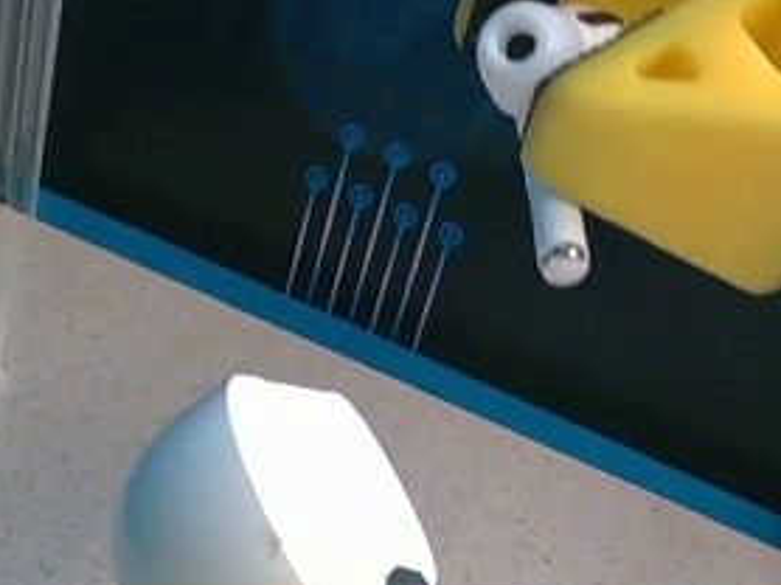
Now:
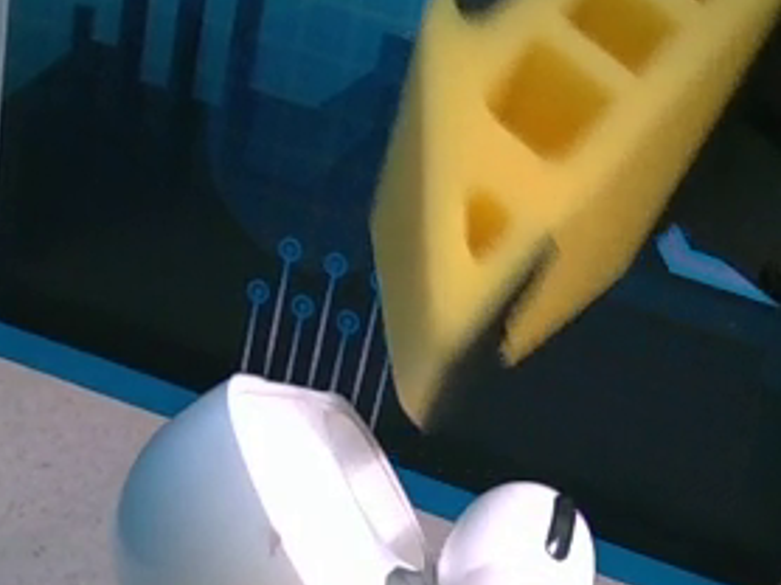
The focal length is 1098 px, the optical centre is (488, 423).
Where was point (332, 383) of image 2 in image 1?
[384, 283]
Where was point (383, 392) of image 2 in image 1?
[436, 289]
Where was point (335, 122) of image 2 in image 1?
[407, 6]
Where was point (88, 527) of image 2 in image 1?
[136, 400]
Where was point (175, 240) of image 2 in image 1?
[236, 120]
